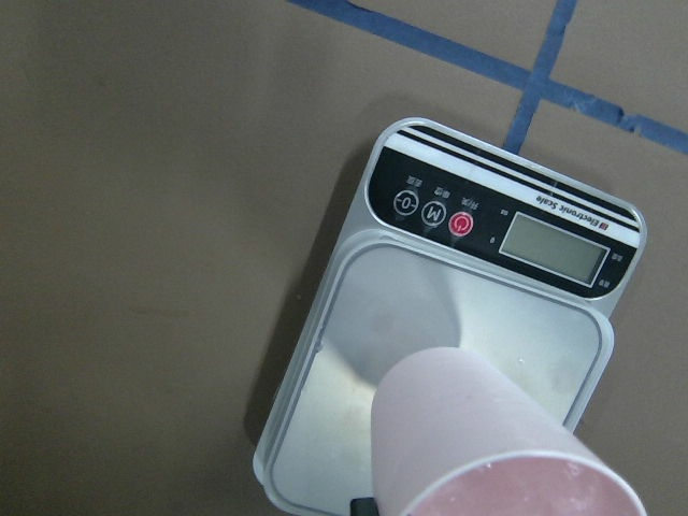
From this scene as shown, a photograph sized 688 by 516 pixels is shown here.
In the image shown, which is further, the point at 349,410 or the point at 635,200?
the point at 635,200

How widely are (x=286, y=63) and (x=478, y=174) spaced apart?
0.344ft

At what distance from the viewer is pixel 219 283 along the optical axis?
258 mm

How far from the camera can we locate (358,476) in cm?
25.4

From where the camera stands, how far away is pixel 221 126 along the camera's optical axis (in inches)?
9.45

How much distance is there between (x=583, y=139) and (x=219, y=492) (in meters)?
0.28

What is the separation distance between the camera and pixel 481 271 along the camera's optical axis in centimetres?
23.1

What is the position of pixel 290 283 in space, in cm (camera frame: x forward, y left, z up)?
(26.2, 2.8, -1.2)

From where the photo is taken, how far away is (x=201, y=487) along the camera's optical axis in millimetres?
286

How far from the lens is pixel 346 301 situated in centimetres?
23.1

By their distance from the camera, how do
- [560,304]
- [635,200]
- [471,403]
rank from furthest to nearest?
1. [635,200]
2. [560,304]
3. [471,403]

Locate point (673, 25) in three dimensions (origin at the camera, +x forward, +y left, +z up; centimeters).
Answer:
(24.7, -16.4, 11.7)

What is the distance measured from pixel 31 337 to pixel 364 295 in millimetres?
173

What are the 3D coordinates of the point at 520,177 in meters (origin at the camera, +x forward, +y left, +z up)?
(0.239, -0.084, 0.040)

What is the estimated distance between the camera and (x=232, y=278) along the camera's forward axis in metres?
0.26

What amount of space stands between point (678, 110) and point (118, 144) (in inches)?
11.10

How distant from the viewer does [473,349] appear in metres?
0.24

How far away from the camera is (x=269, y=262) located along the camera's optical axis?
0.26 m

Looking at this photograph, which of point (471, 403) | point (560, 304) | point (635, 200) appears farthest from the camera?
point (635, 200)

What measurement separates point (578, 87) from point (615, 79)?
0.063 feet

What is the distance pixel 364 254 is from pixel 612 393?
0.18 metres

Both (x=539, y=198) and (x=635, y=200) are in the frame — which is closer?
(x=539, y=198)

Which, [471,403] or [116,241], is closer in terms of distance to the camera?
[471,403]
